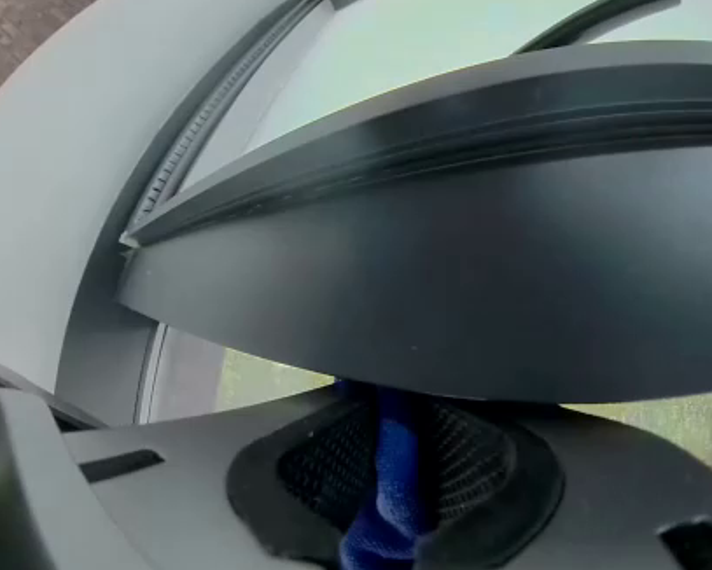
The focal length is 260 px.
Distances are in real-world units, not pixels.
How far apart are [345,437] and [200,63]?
62.3cm

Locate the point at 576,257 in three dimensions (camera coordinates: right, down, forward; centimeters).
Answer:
(6.3, -0.6, 6.0)

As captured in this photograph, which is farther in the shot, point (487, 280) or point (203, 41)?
point (203, 41)

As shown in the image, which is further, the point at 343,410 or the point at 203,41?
the point at 203,41

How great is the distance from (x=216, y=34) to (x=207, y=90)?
16.1 cm

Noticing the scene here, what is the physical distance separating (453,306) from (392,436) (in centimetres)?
6.5

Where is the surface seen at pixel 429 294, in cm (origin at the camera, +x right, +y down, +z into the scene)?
(2.4, 0.4, 8.5)

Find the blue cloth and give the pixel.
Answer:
(378, 544)

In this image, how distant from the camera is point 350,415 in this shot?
0.090 meters

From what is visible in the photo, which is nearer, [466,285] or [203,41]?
[466,285]

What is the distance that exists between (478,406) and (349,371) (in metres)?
0.047

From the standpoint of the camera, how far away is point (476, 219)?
7.9 centimetres

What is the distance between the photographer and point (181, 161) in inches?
12.92

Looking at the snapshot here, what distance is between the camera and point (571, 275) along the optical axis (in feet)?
0.197

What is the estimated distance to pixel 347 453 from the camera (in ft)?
0.295

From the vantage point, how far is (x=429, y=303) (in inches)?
3.31

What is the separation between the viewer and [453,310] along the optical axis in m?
0.079

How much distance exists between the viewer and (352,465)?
9.3cm
